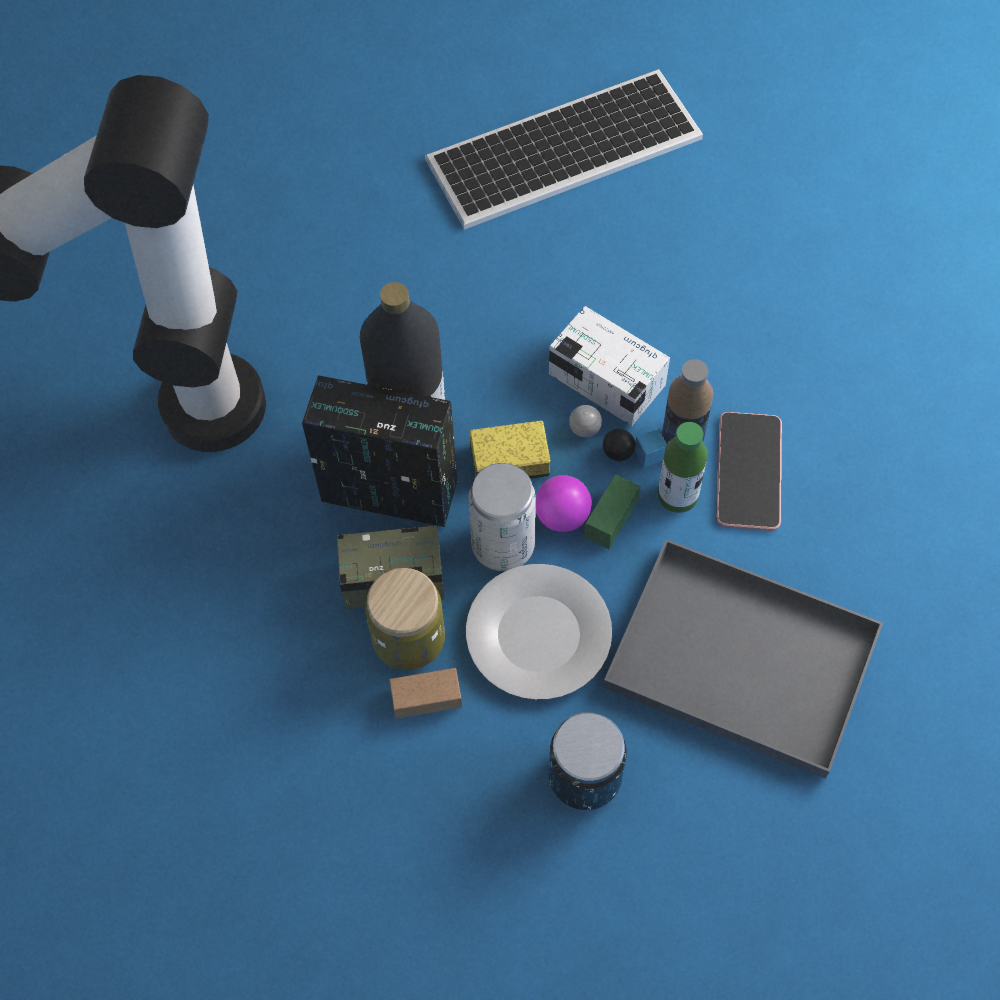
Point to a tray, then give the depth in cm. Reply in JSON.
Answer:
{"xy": [744, 657], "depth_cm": 176.7}

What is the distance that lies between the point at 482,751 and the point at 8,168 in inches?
31.96

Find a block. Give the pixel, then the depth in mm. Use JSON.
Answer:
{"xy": [612, 511], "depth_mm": 1816}

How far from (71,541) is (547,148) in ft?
2.691

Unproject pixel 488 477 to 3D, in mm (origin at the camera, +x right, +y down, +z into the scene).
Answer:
(-13, -25, 1723)

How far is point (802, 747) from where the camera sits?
5.634 feet

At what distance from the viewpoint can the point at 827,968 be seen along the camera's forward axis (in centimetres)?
161.0

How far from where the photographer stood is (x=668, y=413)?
182.7cm

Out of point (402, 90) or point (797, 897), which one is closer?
point (797, 897)

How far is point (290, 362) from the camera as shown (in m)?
1.963

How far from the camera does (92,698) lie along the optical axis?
1758mm

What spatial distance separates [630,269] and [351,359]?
1.262ft

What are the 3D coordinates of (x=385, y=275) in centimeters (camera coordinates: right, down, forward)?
(-15.0, -29.4, 202.3)

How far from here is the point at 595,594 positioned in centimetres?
179.3

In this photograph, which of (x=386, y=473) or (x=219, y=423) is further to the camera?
(x=219, y=423)

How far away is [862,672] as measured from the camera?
173.4cm

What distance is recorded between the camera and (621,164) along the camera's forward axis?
208.7 centimetres

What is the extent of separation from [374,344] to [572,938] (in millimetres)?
667

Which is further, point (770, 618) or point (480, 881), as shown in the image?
point (770, 618)
